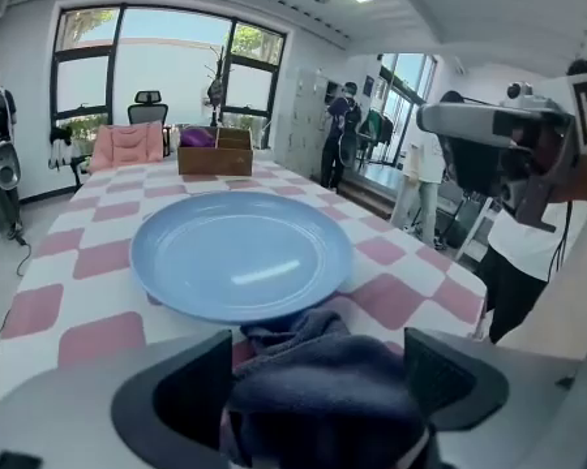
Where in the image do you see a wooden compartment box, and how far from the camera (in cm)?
(217, 153), 48.1 cm

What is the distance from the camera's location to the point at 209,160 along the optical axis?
0.486m

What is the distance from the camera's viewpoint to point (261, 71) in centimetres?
285.2

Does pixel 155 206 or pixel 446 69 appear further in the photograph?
pixel 446 69

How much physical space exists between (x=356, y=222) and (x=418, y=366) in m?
0.335

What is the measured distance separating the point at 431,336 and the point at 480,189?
0.172 m

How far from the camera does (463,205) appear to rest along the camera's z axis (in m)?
2.007

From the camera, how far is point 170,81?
2.279 meters

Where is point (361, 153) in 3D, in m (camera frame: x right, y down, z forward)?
(1.613, -1.993, 4.355)

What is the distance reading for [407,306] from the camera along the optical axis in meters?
0.193

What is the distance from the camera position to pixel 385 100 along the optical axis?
160.11 inches

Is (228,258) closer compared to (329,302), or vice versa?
(329,302)

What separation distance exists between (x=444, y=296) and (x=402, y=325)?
0.324 ft

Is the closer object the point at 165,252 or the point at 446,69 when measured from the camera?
the point at 165,252

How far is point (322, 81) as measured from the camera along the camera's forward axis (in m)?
2.821

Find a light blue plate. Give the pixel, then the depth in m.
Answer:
(244, 253), 0.242 m

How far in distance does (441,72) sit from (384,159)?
3.145 m

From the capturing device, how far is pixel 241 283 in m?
0.198

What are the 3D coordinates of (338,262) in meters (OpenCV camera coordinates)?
(0.051, 0.032, 0.219)

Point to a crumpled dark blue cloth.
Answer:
[326,407]
